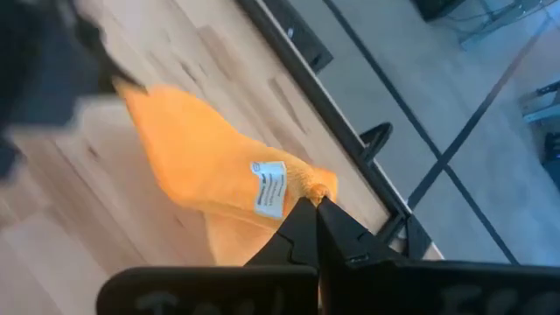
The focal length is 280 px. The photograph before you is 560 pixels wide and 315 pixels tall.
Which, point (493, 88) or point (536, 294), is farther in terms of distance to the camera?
point (493, 88)

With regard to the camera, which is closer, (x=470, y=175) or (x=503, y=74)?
(x=470, y=175)

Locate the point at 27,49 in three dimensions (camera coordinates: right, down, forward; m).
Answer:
(-0.117, -0.050, 0.129)

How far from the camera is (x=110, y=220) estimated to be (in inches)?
11.98

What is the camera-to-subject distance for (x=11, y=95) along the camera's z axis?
5.19 inches

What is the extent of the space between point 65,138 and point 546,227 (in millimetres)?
3130

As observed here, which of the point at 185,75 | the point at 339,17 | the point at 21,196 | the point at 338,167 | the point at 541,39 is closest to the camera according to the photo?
the point at 21,196

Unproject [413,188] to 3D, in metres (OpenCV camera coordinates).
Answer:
(0.798, 0.182, 1.718)

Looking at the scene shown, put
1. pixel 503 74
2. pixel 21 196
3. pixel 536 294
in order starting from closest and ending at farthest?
pixel 536 294 → pixel 21 196 → pixel 503 74

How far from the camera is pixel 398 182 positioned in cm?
167.6

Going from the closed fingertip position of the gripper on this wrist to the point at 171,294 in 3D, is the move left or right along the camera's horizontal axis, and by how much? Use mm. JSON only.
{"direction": "left", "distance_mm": 25}

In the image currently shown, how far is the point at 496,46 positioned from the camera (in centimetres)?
276.9

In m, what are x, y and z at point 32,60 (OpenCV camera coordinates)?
(-0.117, -0.046, 0.132)

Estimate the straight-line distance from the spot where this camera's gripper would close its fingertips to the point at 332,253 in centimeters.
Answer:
3.6

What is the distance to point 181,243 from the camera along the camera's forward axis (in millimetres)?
329

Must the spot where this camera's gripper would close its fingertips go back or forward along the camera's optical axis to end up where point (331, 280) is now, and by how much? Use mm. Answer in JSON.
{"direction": "back", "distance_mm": 32}

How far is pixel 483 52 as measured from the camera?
2.631 metres

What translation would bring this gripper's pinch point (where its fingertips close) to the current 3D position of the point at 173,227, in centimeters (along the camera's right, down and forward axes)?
(-13.7, 6.2, 22.0)

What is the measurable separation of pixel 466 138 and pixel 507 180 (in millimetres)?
500

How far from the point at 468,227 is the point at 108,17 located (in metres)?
2.168

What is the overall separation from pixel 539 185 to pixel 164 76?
122.55 inches

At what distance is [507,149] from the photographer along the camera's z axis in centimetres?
233.3

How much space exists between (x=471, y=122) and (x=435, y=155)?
0.606 metres

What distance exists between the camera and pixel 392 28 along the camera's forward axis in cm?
211.4

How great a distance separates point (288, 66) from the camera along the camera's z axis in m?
0.464

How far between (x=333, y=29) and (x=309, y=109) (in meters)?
1.589

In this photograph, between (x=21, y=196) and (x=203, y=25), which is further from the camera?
(x=203, y=25)
